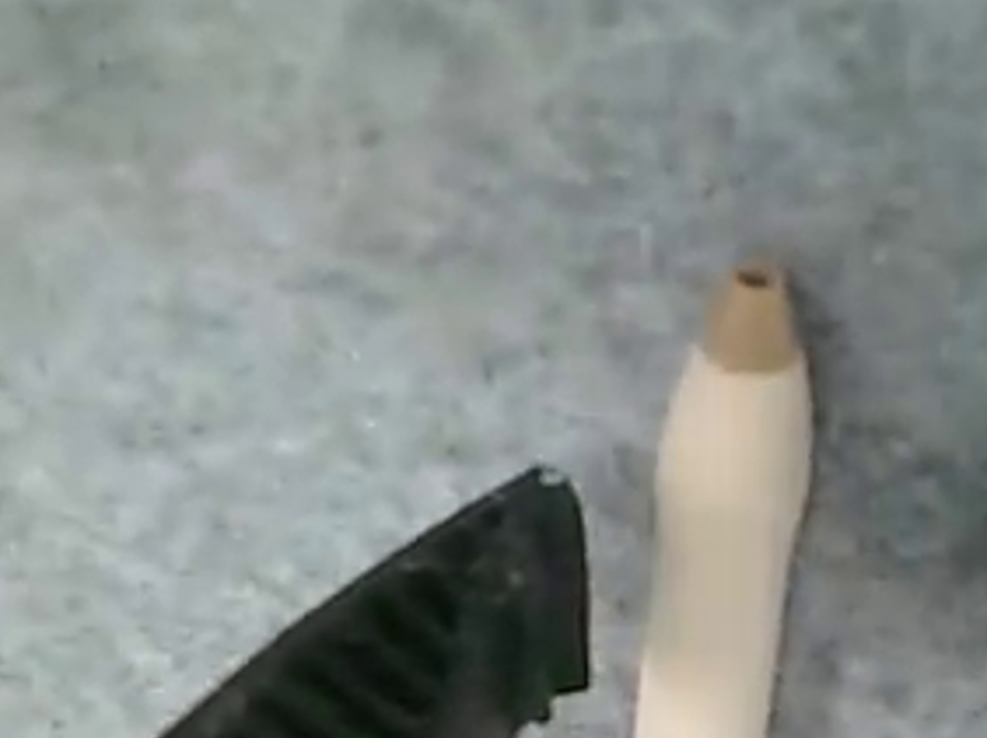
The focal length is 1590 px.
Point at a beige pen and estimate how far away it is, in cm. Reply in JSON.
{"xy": [740, 417], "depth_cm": 11.3}
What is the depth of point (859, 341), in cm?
11.2
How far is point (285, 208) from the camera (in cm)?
11.6
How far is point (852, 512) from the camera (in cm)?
12.2
